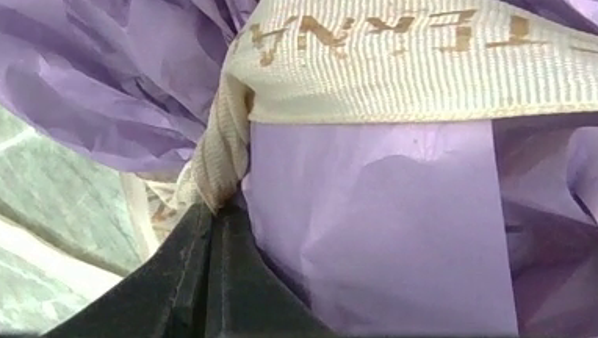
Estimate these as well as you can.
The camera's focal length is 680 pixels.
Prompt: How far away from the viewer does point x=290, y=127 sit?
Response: 10.2cm.

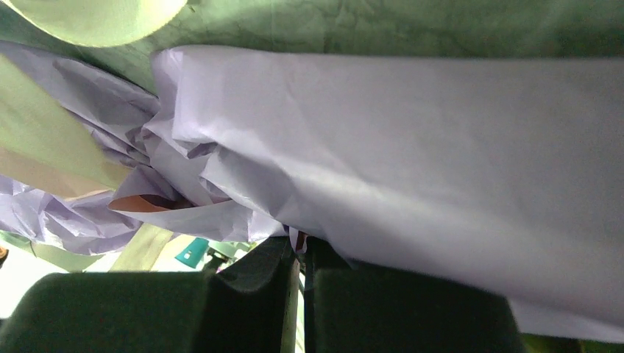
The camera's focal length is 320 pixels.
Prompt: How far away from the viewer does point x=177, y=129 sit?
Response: 8.6cm.

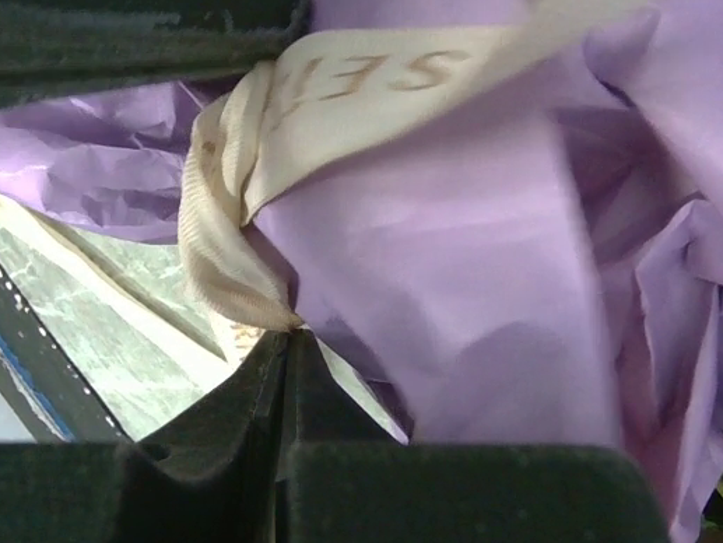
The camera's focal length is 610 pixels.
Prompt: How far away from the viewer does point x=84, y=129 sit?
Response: 12.3cm.

